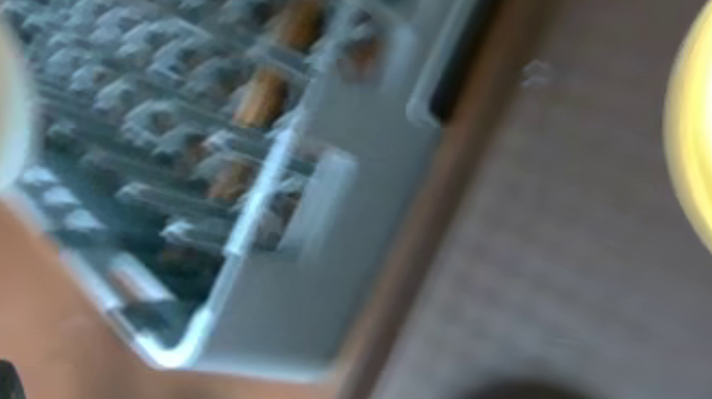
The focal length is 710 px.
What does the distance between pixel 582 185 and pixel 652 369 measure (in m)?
0.089

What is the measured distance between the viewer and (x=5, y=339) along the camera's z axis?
25.52 inches

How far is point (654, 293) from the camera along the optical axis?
1.004ft

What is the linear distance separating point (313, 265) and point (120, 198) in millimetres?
239

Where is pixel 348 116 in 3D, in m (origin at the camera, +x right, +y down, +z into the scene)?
(-0.003, -0.041, 0.343)

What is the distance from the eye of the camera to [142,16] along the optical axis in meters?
0.582

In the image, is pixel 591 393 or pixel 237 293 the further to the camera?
pixel 237 293

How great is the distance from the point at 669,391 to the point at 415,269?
0.139 meters

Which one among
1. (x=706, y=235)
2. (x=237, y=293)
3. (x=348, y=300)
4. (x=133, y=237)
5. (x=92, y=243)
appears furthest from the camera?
(x=133, y=237)

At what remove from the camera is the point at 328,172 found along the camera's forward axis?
0.359 meters

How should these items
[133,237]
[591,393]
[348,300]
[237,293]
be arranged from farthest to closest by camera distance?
[133,237] > [348,300] > [237,293] > [591,393]

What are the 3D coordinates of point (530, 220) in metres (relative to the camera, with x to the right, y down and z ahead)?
(0.087, 0.010, 0.350)

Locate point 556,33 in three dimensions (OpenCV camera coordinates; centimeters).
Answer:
(10.4, -8.6, 36.0)

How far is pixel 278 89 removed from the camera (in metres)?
0.460

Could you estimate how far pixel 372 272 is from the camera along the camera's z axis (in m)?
0.399

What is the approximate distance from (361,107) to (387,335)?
4.96 inches

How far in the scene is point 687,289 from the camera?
29.8 centimetres

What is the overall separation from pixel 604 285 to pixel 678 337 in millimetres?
38

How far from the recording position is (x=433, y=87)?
0.373m

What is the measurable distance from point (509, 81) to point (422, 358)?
0.153 meters

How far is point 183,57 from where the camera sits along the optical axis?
1.744 feet

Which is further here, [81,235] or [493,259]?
[81,235]

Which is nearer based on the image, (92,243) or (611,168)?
(611,168)
